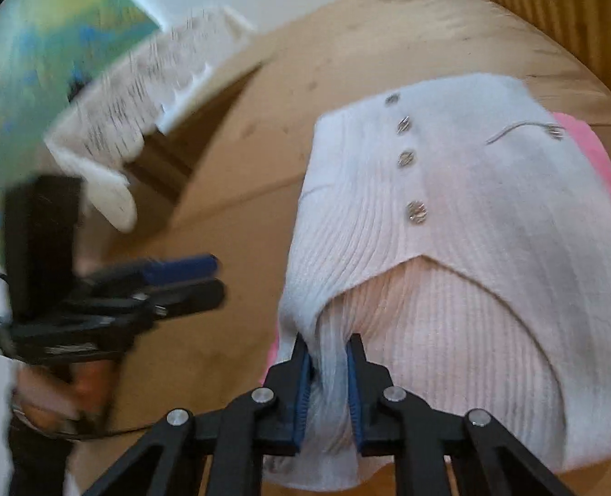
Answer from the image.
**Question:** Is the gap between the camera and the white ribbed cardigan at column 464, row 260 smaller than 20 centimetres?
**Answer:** Yes

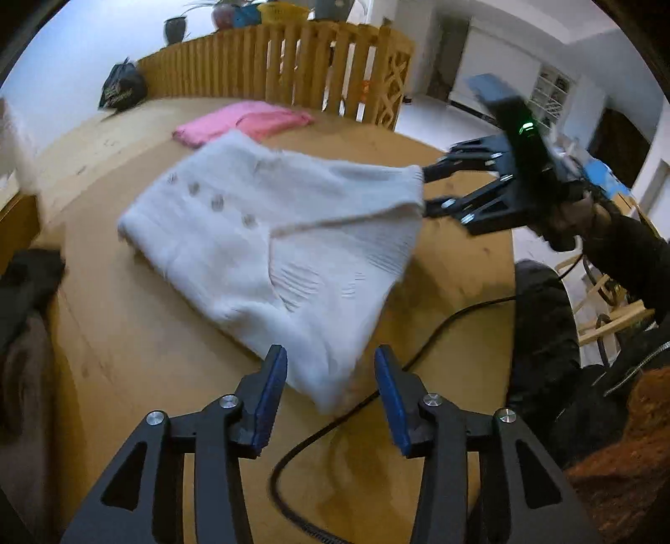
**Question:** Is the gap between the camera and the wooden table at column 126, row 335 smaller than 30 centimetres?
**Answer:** Yes

